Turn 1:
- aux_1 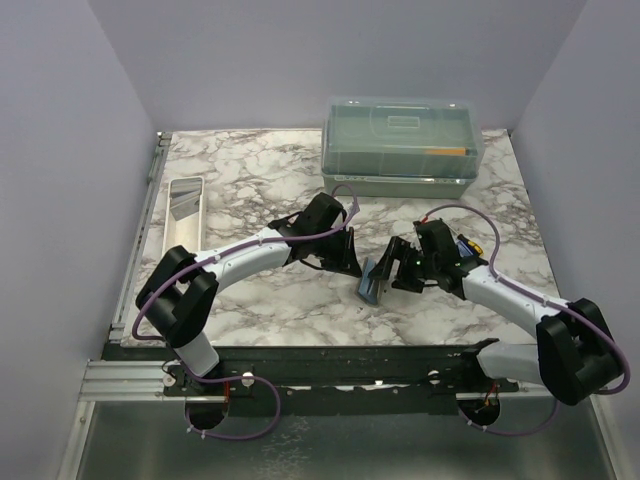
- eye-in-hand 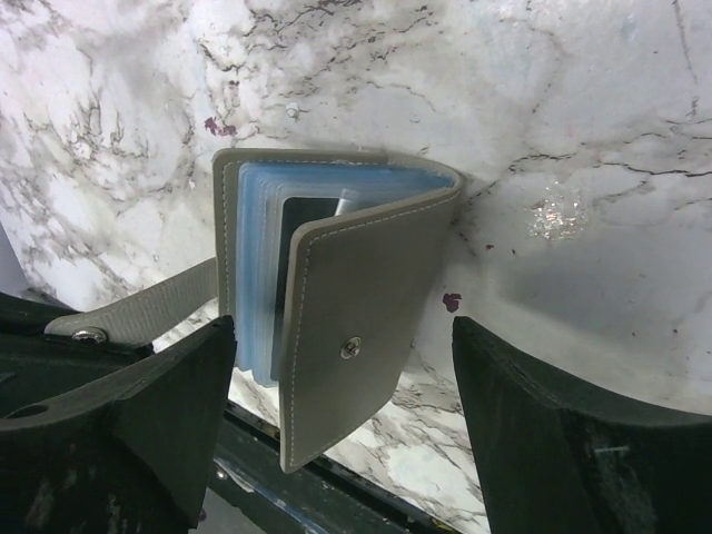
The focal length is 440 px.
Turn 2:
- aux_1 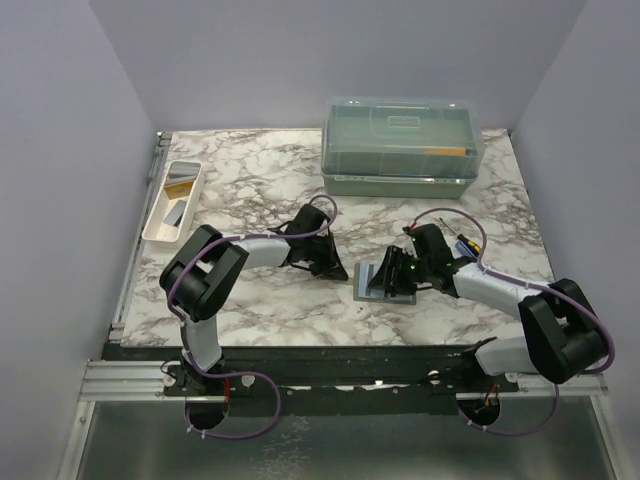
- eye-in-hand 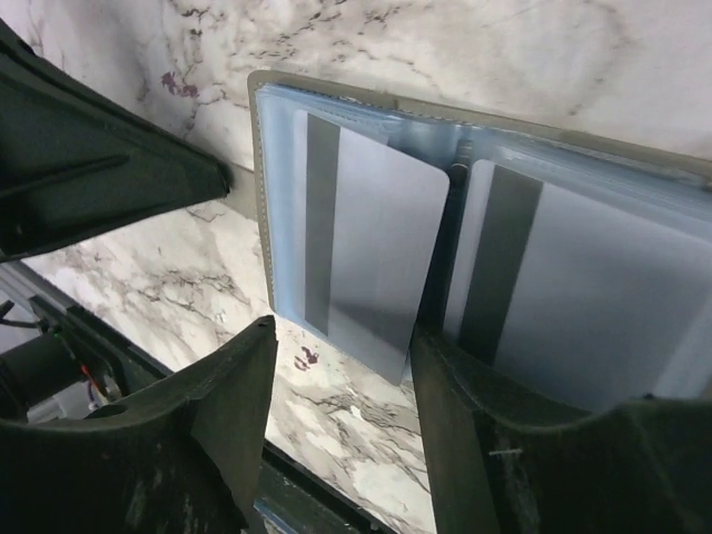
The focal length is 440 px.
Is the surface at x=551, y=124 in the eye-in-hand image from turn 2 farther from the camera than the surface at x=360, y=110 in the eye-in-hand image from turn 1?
No
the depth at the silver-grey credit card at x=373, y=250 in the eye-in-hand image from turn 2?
13.6cm
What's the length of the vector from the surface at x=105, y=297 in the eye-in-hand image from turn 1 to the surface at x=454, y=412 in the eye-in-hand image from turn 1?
38.2cm
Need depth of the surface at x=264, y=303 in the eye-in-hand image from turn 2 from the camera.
21.3cm
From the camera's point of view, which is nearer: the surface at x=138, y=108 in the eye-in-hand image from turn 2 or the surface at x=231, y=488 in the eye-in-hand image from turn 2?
The surface at x=231, y=488 in the eye-in-hand image from turn 2
